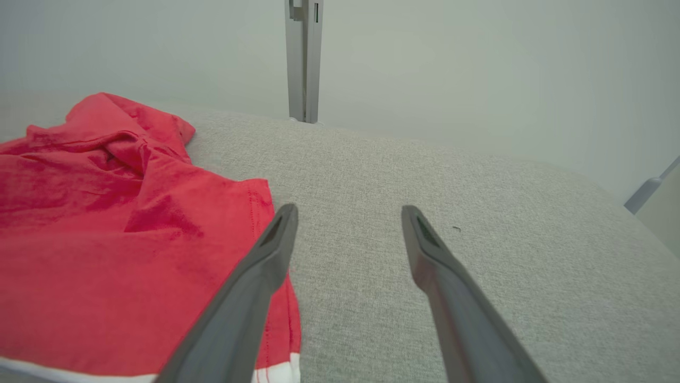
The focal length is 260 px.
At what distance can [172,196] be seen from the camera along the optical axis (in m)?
0.18

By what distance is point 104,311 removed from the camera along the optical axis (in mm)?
148

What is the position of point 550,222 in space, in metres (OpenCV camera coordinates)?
(0.213, 0.033, 0.261)

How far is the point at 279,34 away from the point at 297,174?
467mm

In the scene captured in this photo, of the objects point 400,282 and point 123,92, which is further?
point 123,92

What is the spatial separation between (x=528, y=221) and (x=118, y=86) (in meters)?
0.97

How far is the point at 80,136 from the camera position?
21.1 centimetres

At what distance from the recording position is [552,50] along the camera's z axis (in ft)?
1.73

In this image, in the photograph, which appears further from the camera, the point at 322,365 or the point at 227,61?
the point at 227,61

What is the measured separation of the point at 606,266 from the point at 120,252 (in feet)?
1.27

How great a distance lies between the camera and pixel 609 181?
0.68m

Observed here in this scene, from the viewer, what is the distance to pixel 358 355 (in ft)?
0.49

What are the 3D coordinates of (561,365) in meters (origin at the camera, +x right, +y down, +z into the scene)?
(0.137, 0.108, 0.155)

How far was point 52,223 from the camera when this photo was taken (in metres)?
0.19

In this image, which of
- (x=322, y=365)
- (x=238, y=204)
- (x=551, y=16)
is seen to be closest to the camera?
(x=322, y=365)

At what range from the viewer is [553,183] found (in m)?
0.33

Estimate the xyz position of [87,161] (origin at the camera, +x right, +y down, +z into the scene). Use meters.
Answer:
(-0.198, -0.022, 0.200)

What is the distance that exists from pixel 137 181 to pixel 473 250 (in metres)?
0.29

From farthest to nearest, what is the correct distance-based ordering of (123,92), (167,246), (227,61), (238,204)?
(123,92), (227,61), (238,204), (167,246)

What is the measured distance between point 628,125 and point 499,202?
2.063 ft

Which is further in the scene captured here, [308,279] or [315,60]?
[315,60]

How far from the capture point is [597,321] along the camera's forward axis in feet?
0.59

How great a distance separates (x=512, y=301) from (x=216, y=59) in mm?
735
